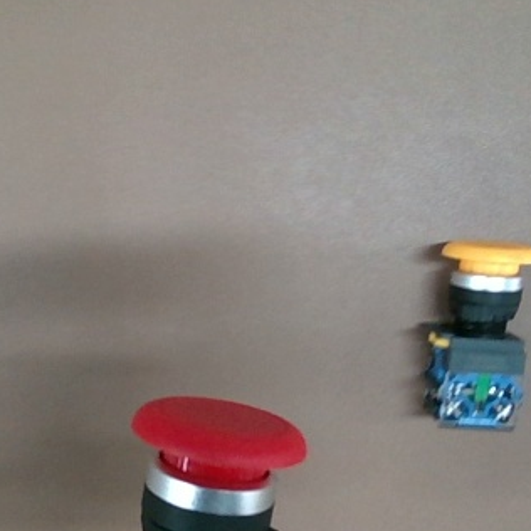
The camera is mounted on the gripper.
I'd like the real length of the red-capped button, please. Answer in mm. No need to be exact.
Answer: 38 mm
